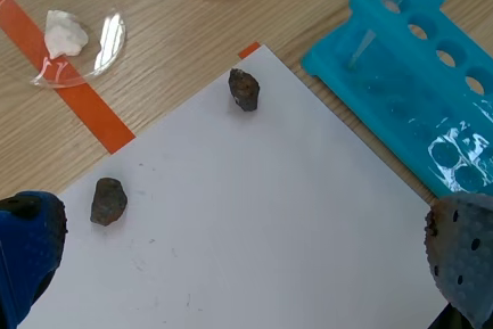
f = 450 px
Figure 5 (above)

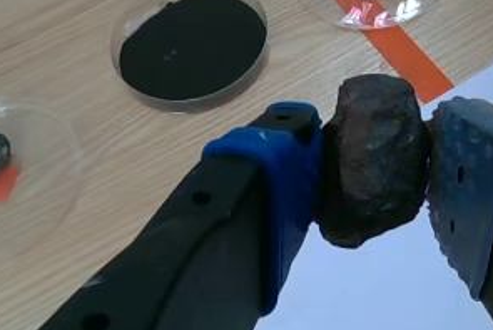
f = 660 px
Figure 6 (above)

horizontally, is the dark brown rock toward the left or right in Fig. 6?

right

